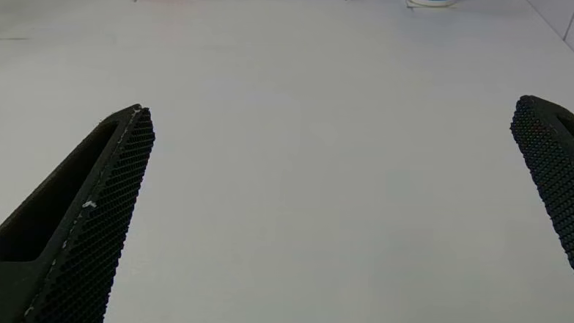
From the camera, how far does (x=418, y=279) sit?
250 millimetres

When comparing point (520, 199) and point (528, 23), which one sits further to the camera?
point (528, 23)

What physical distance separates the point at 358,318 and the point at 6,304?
0.617 feet

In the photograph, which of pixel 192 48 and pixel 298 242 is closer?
pixel 298 242

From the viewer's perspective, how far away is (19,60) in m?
0.422

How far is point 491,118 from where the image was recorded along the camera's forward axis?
0.351 m

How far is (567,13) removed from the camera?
16.89 inches

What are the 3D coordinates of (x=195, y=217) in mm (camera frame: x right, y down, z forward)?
(-54, 33, 283)

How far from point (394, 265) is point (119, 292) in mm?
143

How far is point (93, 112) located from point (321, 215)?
0.646ft

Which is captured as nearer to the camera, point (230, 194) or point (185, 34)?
point (230, 194)

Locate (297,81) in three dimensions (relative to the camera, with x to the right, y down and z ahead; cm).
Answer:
(0.9, -6.6, 39.0)

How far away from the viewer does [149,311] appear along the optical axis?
23.9 centimetres

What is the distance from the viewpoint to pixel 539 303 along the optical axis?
238mm

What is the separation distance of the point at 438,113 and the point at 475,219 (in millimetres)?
105

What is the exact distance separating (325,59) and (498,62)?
152 mm

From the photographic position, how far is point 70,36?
17.87 inches

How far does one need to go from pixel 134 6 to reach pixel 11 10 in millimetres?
128

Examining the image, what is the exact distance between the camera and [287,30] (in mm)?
456

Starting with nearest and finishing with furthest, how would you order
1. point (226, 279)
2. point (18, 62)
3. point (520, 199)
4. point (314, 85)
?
point (226, 279), point (520, 199), point (314, 85), point (18, 62)

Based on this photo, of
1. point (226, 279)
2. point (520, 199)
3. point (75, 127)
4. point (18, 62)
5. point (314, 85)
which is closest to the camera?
point (226, 279)

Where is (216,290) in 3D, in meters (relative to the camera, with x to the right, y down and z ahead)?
(-0.036, 0.065, 0.247)

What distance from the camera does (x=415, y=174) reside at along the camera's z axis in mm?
308
